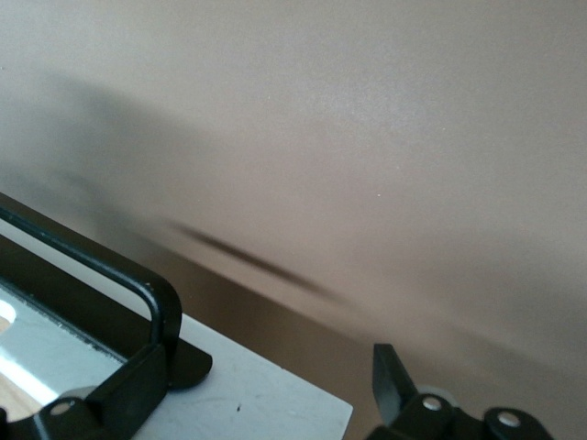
In this camera frame, is the handle at x=93, y=257 above or below where the gripper is pointing, i.e. should it move up or down?
To point straight at the handle at x=93, y=257, the robot's hand shifts in its camera picture up.

Is the handle at x=93, y=257 left or right of the gripper, and by how much in centimetres? Roughly is fine.
Measured left/right from the fingertips, the handle at x=93, y=257 sits 7 cm to the left.

